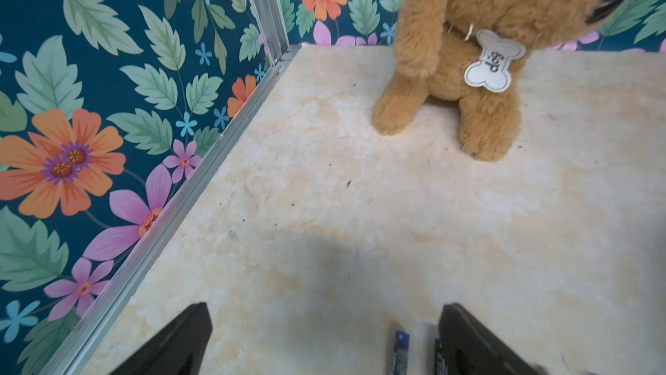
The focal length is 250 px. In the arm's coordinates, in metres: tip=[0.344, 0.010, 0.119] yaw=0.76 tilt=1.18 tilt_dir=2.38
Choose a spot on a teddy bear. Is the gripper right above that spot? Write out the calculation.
Teddy bear: pixel (444, 1)
Spot straight below the gripper: (349, 353)
Offset right in the picture ~ 0.091 m
Offset up in the picture ~ 0.191 m
Picture right, in the arm's axes = (cos(yaw), sin(yaw)) = (cos(0.76), sin(0.76)) = (0.725, 0.689)
Picture up, in the arm's axes = (-sin(yaw), cos(yaw)) = (-0.689, 0.725)
Move = offset right * picture right + offset up * picture up = 0.091 * (0.725, 0.689) + 0.191 * (-0.689, 0.725) = (-0.066, 0.201) m
Target = tip + move = (0.344, 0.010) + (-0.066, 0.201) = (0.278, 0.211) m
Length of the move = sqrt((-0.066)**2 + 0.201**2) = 0.212 m
Lined up (within 0.02 m)? 0.212 >= 0.02, so no
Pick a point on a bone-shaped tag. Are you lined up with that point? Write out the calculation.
Bone-shaped tag: pixel (492, 60)
Spot straight below the gripper: (349, 353)
Offset right in the picture ~ 0.139 m
Offset up in the picture ~ 0.184 m
Picture right, in the arm's axes = (cos(yaw), sin(yaw)) = (cos(0.76), sin(0.76)) = (0.725, 0.689)
Picture up, in the arm's axes = (-sin(yaw), cos(yaw)) = (-0.689, 0.725)
Move = offset right * picture right + offset up * picture up = 0.139 * (0.725, 0.689) + 0.184 * (-0.689, 0.725) = (-0.026, 0.229) m
Target = tip + move = (0.344, 0.010) + (-0.026, 0.229) = (0.318, 0.239) m
Length of the move = sqrt((-0.026)**2 + 0.229**2) = 0.230 m
Lined up (within 0.02 m)? 0.230 >= 0.02, so no
